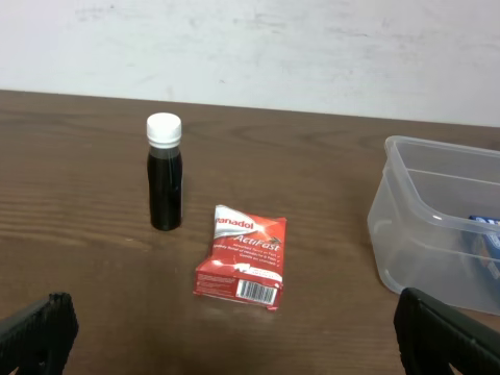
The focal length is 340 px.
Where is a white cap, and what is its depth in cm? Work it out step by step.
Pixel: (164, 123)
Opposite edges: (164, 113), (164, 148)
Size in pixels = 148 - 113 = 35 px
Real size: about 3.1 cm
Distance from the camera = focal length * real size / size in pixels = 340 * 3.1 / 35 = 30.1 cm
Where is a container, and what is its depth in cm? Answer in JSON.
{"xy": [448, 182], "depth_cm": 33.8}
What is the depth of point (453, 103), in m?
0.59
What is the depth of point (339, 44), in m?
0.53
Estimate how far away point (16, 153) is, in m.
0.41
